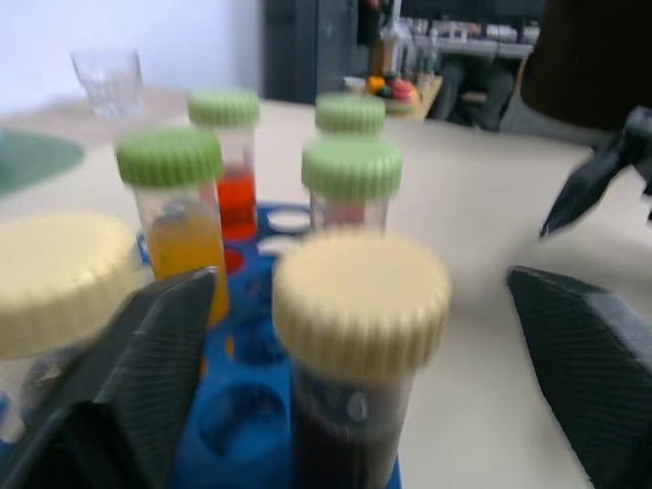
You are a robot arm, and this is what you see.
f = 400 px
1. Tell me the distance from the camera to the surface at (112, 271). Give it in inches. Round it. Answer in JSON.
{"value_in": 4}
2. Tell me the distance from the camera to the surface at (98, 313). Give it in inches. Round it. Answer in JSON.
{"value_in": 4}
3. Tell me the distance from the camera to the surface at (92, 222). Give it in inches. Round it. Answer in JSON.
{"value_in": 4}
